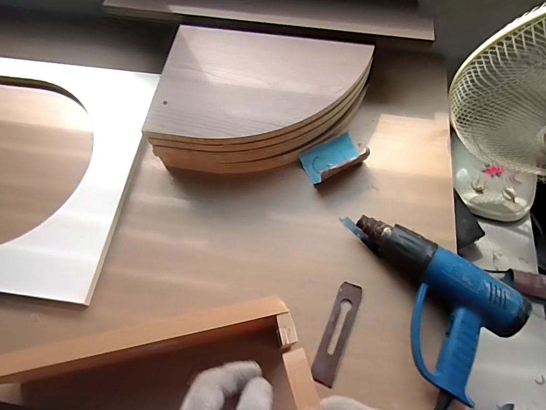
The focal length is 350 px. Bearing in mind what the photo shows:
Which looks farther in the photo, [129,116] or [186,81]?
[129,116]

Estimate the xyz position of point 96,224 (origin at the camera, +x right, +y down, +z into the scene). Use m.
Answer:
(-0.303, 0.034, 0.609)

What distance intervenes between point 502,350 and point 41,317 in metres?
0.863

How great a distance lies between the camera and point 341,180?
67.7cm

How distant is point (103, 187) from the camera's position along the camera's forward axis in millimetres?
638

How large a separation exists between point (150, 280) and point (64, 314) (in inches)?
5.36

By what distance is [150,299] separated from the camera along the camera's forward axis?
586mm

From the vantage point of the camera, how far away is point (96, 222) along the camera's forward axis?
61.0 centimetres

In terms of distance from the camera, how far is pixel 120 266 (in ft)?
1.965

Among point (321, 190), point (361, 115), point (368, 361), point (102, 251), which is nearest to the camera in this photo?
point (368, 361)

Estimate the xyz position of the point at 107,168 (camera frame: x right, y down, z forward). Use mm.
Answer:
(-307, -67, 654)

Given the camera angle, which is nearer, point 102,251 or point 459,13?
point 102,251

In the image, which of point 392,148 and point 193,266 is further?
point 392,148

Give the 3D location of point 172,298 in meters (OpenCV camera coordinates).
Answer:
(-0.167, 0.155, 0.587)

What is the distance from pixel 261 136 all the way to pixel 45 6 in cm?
84.8

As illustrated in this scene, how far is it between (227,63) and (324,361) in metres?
0.533

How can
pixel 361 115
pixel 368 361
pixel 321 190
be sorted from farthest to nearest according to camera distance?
pixel 361 115 → pixel 321 190 → pixel 368 361

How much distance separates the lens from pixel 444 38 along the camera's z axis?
0.768 m

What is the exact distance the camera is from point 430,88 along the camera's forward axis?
0.767 meters

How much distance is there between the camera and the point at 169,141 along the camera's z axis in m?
0.590

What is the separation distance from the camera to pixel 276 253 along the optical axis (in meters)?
0.610

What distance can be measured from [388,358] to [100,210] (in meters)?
0.535

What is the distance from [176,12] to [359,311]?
653 millimetres
